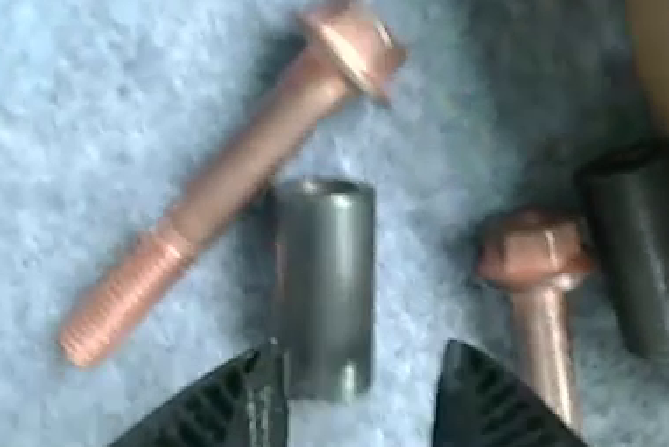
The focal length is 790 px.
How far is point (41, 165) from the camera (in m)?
0.131
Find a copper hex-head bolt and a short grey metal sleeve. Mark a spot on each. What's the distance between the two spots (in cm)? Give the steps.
Copper hex-head bolt: at (235, 174), depth ≈ 12.6 cm
Short grey metal sleeve: at (323, 288), depth ≈ 12.5 cm
Difference across the image ≈ 2.3 cm
Depth difference = 12.6 − 12.5 = 0.1 cm
Distance = √(difference across the image² + depth difference²) = √(2.3² + 0.1²) = 2.3 cm
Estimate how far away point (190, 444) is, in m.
0.100
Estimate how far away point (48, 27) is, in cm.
12.6
